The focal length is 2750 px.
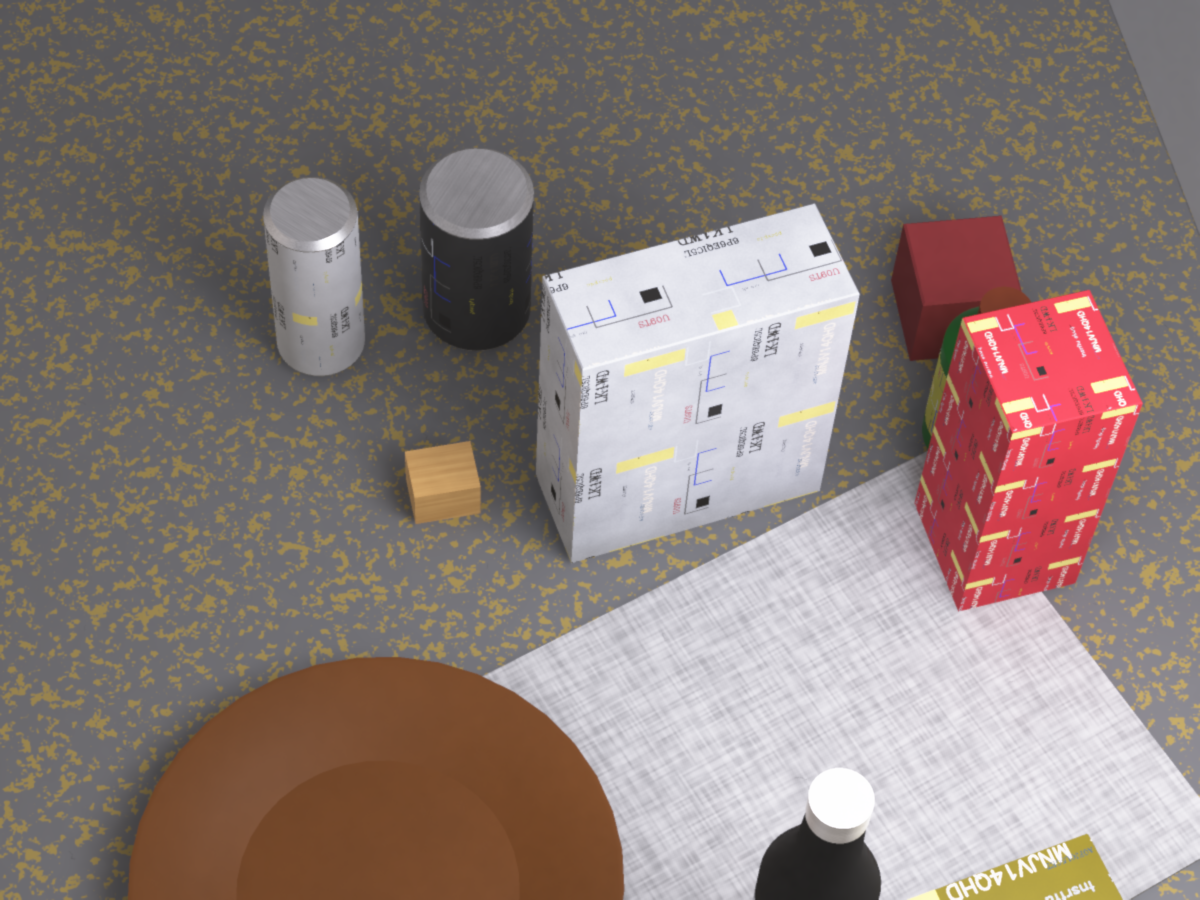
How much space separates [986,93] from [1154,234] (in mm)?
149

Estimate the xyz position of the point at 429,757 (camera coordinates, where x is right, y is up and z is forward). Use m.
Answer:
(-0.094, -0.169, 1.512)

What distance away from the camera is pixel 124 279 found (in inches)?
66.39

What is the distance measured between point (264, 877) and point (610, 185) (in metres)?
0.51

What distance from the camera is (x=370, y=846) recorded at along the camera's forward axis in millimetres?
1485

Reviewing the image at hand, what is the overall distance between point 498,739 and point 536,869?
0.254ft

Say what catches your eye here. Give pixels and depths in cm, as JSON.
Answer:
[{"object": "can", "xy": [315, 275], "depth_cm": 156.2}, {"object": "block", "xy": [443, 482], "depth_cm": 158.3}]

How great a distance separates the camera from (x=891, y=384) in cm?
166.6

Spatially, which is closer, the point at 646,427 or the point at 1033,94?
the point at 646,427

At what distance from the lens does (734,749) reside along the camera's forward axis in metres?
1.53

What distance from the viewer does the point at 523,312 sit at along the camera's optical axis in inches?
65.24

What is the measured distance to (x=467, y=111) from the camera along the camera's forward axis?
1.77 metres

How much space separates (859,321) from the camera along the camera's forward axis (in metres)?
1.69

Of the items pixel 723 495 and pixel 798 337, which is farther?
pixel 723 495

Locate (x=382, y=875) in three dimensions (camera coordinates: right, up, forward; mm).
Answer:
(-117, -229, 1476)

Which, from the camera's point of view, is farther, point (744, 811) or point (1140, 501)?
point (1140, 501)

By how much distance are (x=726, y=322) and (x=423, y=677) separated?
267mm

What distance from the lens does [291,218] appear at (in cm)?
154.9
